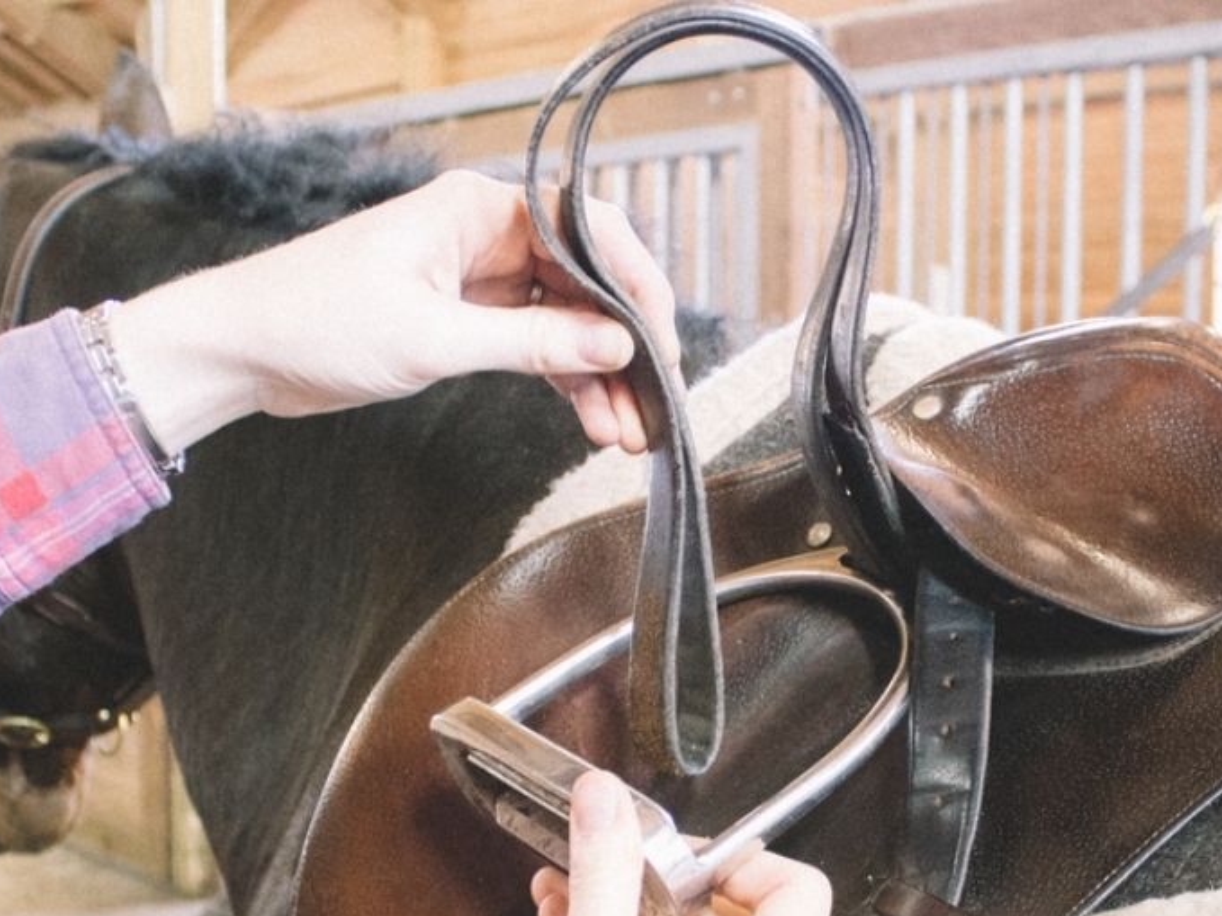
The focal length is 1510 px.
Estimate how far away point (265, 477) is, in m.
1.108
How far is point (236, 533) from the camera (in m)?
1.125
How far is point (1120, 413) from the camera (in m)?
0.763
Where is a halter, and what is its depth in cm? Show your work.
Position in the image: (47, 594)
Opposite edges: (47, 745), (60, 189)
Apparent size = sqrt((60 - 47)^2 + (745 - 189)^2) = 556 px
Real size ≈ 51.0 cm
Distance from the camera = focal length * real size / apparent size = 1510 * 51.0 / 556 = 138.5 cm
